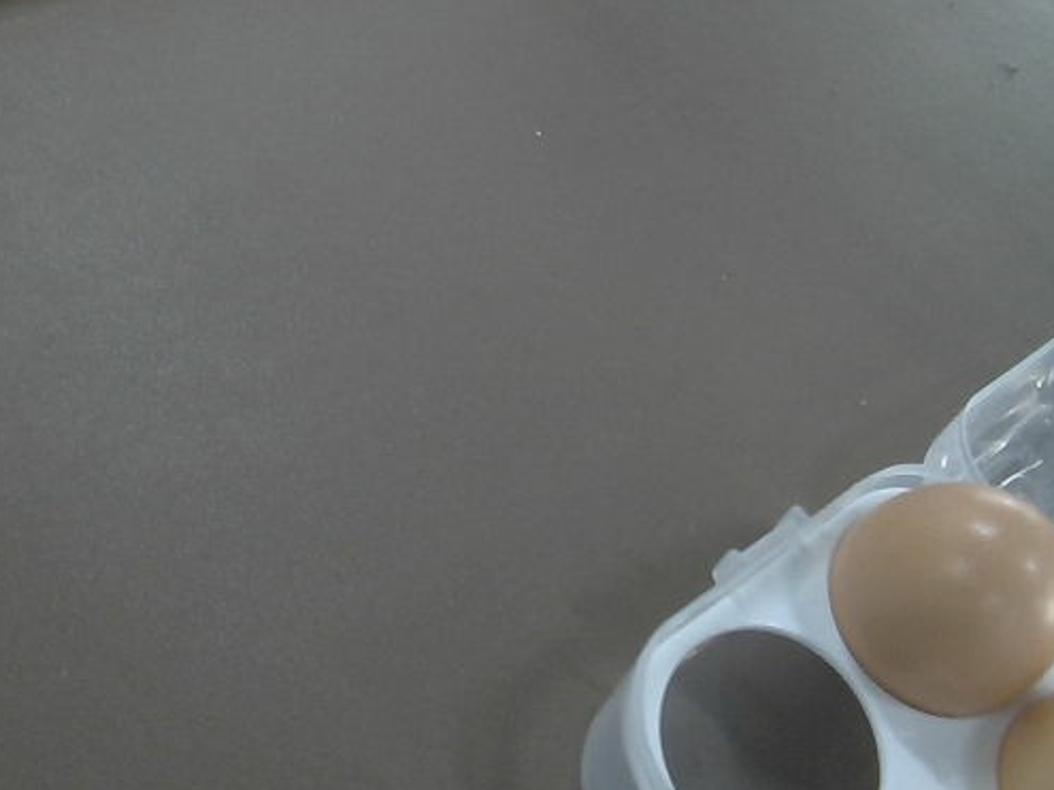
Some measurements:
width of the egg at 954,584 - 0.04 m
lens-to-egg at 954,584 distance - 0.17 m
